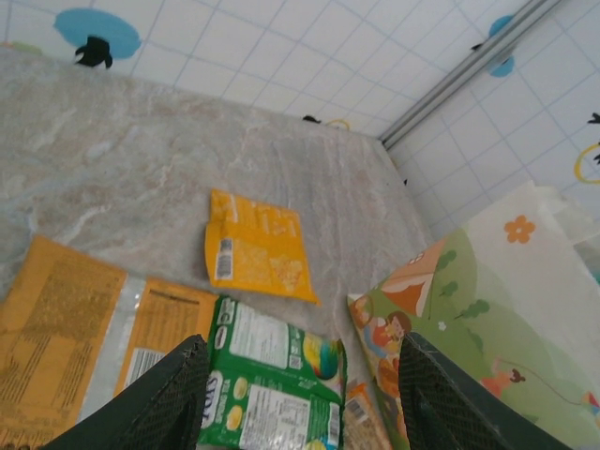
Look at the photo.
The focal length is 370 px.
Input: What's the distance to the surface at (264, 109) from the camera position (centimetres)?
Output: 64.7
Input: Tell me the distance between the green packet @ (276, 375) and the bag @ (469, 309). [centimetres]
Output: 18.6
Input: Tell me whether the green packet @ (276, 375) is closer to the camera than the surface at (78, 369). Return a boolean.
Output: False
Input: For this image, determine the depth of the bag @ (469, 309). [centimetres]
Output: 33.3
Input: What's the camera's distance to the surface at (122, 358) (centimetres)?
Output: 26.5
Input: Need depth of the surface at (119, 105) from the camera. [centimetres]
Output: 42.8
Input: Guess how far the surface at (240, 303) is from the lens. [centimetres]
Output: 37.1
